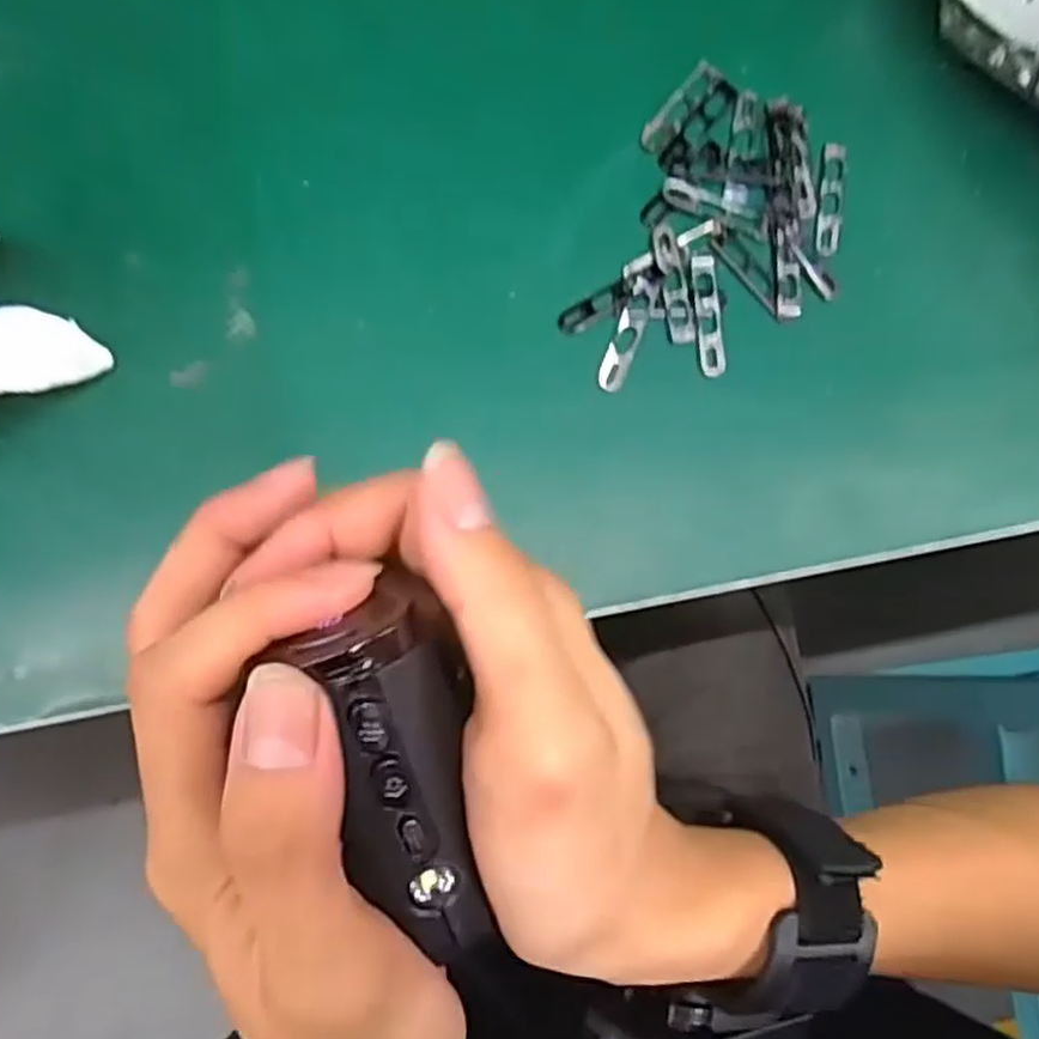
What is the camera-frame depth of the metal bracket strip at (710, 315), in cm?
30.7
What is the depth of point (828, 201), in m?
0.31
